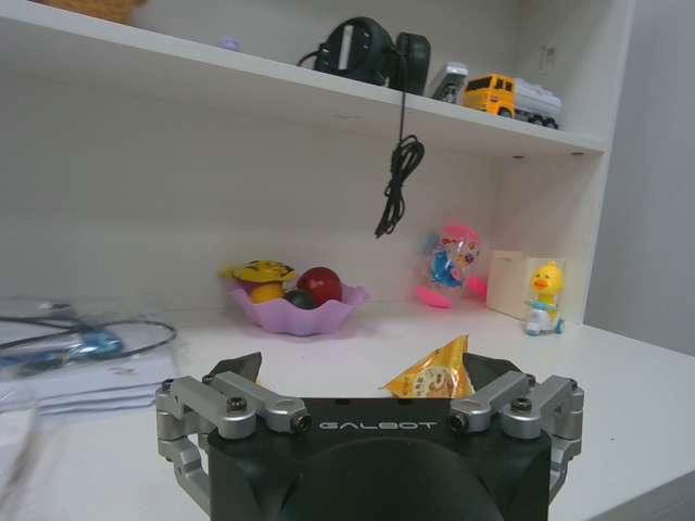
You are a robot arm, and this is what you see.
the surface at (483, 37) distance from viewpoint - 90.4 centimetres.
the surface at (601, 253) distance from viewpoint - 114.3 centimetres.
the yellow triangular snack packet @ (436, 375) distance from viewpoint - 40.2 centimetres.
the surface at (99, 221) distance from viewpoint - 62.1 centimetres.
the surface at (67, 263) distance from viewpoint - 61.1 centimetres.
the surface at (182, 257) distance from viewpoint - 68.4 centimetres.
